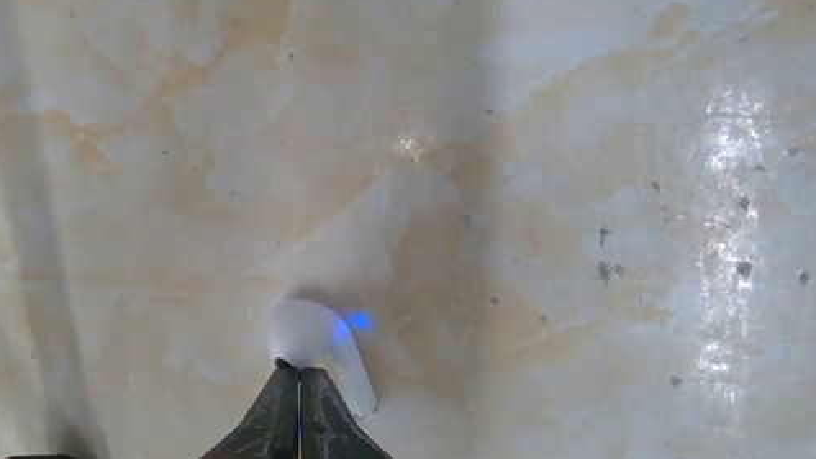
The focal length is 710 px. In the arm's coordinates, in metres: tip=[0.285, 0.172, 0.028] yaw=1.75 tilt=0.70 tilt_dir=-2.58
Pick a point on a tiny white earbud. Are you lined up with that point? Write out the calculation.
Tiny white earbud: at (317, 335)
Going straight down, the gripper lands at: (320, 361)
Error right in the image ≈ -0.001 m
Error up in the image ≈ 0.006 m
Image right, in the arm's axes = (cos(yaw), sin(yaw)) = (cos(1.75), sin(1.75)) = (-0.178, 0.984)
Image up, in the arm's axes = (-sin(yaw), cos(yaw)) = (-0.984, -0.178)
Move = error right × image right + error up × image up = -0.001 × (-0.178, 0.984) + 0.006 × (-0.984, -0.178) = (-0.006, -0.002) m
Target = tip + move = (0.285, 0.172) + (-0.006, -0.002) = (0.279, 0.170) m
Length of the move = √((-0.006)² + (-0.002)²) = 0.006 m
Lined up (within 0.02 m)? 0.006 < 0.02, so yes
